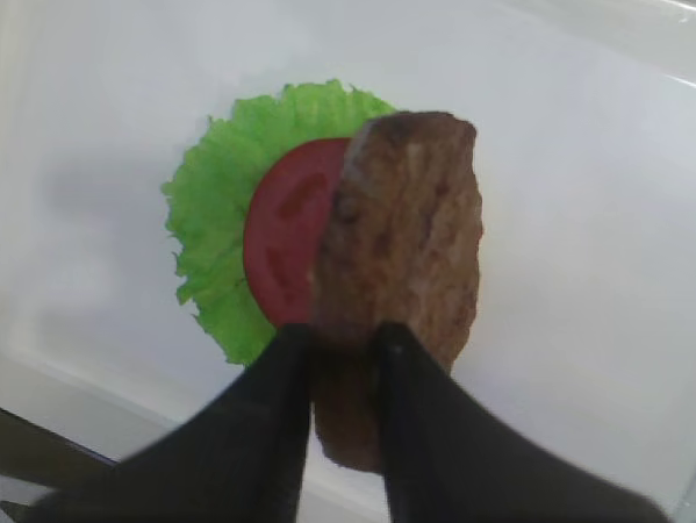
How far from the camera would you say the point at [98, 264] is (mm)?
262 mm or so.
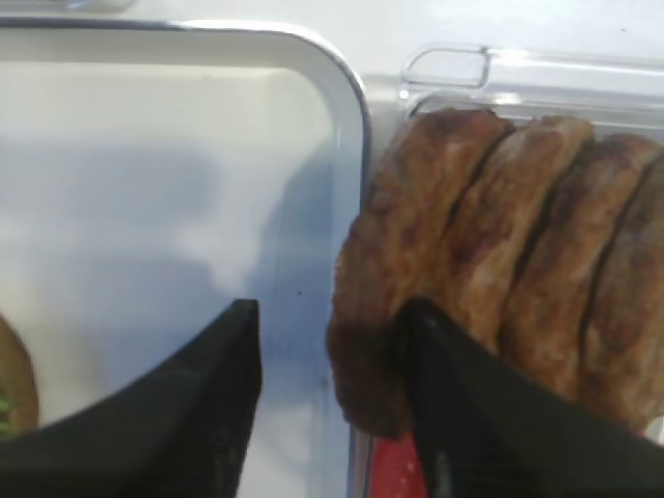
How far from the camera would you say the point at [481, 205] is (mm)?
123 mm or so.
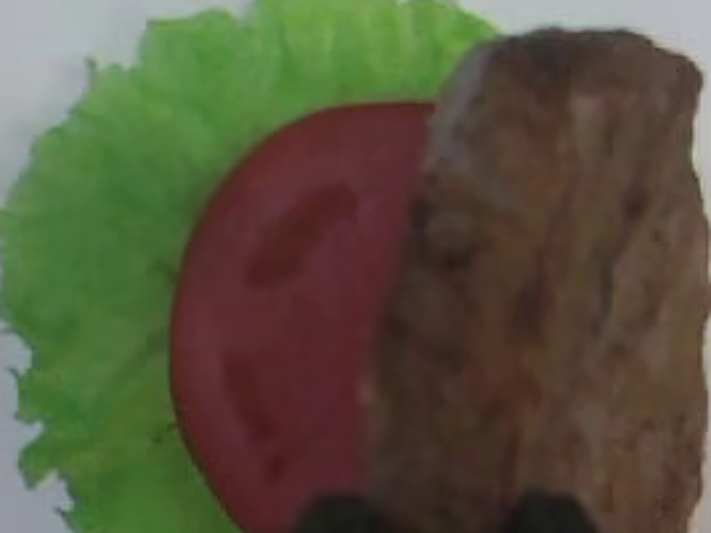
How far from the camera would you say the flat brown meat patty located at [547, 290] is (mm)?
113 mm or so.
